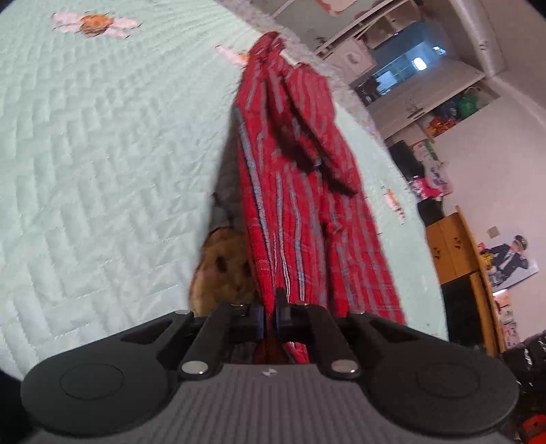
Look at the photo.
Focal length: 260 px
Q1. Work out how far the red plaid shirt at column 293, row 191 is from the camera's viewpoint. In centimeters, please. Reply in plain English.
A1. The depth of the red plaid shirt at column 293, row 191 is 28.5cm.

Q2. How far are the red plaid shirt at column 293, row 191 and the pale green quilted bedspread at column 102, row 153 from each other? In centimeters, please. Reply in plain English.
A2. Measured point to point, the red plaid shirt at column 293, row 191 and the pale green quilted bedspread at column 102, row 153 are 20.2cm apart.

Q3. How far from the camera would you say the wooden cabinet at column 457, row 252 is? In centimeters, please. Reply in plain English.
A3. In this image, the depth of the wooden cabinet at column 457, row 252 is roughly 116.3cm.

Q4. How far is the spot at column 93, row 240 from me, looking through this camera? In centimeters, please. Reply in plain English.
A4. The camera is separated from the spot at column 93, row 240 by 12.7cm.

